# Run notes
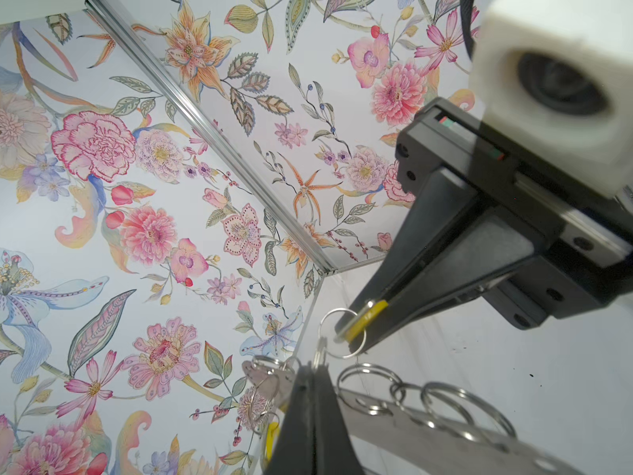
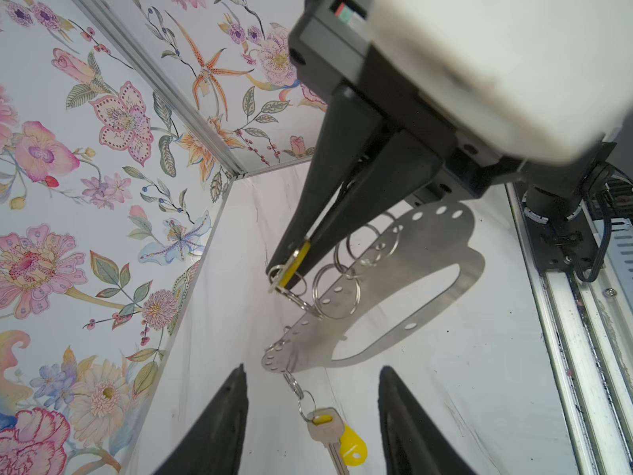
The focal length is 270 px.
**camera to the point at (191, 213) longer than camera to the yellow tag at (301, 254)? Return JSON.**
{"answer": true}

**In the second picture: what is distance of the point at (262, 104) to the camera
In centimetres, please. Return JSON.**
{"answer_cm": 71.7}

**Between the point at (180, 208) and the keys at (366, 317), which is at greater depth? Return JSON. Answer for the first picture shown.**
{"answer": "point at (180, 208)"}

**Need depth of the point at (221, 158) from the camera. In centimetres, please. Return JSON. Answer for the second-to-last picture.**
{"answer_cm": 81.2}

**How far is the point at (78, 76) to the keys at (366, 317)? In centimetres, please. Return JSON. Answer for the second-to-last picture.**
{"answer_cm": 83.4}

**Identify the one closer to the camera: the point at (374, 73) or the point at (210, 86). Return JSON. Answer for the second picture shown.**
{"answer": "point at (374, 73)"}

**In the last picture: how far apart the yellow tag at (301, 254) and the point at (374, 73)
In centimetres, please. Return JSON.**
{"answer_cm": 6.8}

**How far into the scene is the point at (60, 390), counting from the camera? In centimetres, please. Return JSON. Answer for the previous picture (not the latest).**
{"answer_cm": 45.8}

